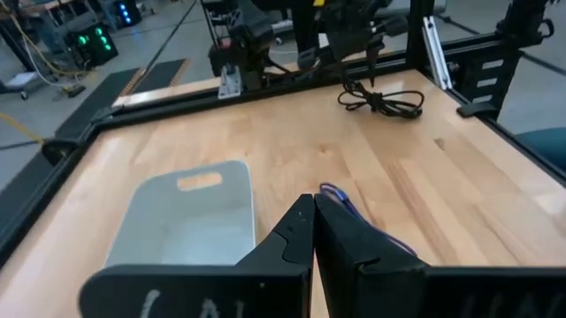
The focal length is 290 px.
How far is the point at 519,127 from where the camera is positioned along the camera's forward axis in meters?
1.687

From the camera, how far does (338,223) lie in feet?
0.257

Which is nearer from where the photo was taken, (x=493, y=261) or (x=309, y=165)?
(x=493, y=261)

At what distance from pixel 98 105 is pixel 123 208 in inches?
122.78

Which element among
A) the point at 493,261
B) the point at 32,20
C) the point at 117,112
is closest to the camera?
the point at 493,261

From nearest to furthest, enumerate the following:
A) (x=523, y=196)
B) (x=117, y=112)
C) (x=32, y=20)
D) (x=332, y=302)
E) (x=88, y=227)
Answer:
(x=332, y=302), (x=523, y=196), (x=88, y=227), (x=117, y=112), (x=32, y=20)

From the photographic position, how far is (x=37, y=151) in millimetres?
2417

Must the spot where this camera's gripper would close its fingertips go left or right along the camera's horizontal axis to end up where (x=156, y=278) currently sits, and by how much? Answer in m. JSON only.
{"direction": "left", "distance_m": 0.026}

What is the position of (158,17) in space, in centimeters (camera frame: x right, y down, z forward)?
(-234.6, -268.7, 525.6)

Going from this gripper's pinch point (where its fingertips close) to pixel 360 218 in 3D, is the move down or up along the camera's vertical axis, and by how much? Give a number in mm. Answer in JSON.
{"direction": "down", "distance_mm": 50}

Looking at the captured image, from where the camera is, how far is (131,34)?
5.035 meters

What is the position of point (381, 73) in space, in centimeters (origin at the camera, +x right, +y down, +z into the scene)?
(21.2, -19.5, 63.0)

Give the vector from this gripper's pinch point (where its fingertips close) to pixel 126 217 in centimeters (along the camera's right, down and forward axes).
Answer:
(-18.2, 4.1, 19.6)

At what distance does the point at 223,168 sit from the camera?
350 millimetres

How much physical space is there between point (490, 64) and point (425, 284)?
0.790 m

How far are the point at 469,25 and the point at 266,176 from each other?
11.240ft

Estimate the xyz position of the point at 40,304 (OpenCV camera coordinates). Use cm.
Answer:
(-28.4, 16.5, 32.9)

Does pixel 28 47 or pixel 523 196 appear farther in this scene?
pixel 28 47

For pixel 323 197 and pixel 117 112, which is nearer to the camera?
pixel 323 197

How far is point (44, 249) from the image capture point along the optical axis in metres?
0.392

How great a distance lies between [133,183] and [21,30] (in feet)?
14.288

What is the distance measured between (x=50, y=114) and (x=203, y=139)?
11.161ft

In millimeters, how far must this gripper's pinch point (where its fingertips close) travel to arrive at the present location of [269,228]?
260

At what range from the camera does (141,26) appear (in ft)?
16.845

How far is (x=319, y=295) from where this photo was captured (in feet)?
0.937

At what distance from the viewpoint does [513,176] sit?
14.20 inches

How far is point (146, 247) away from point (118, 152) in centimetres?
30.9
